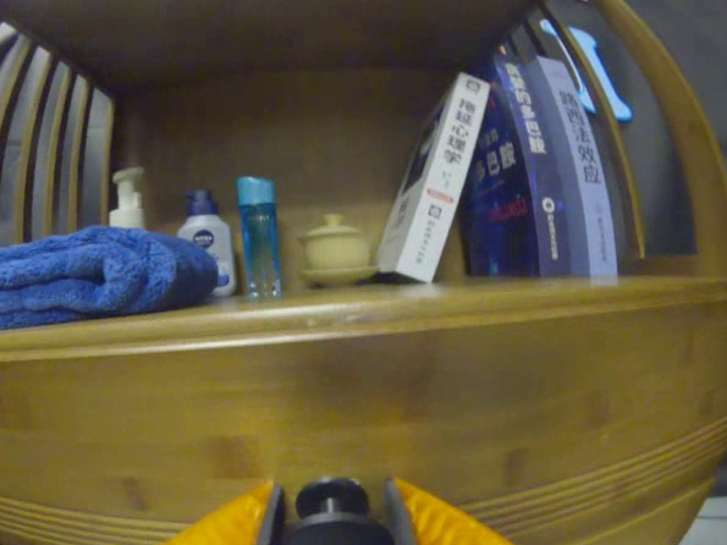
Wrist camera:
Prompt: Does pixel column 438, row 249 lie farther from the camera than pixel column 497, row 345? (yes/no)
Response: yes

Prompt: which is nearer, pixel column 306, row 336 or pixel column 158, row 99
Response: pixel column 306, row 336

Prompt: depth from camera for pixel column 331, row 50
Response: about 48.3 centimeters

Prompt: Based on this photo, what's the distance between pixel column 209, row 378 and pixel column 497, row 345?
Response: about 10.4 centimeters

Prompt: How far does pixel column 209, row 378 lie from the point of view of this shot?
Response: about 12.6 centimeters

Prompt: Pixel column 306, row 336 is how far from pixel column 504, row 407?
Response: about 8.2 centimeters

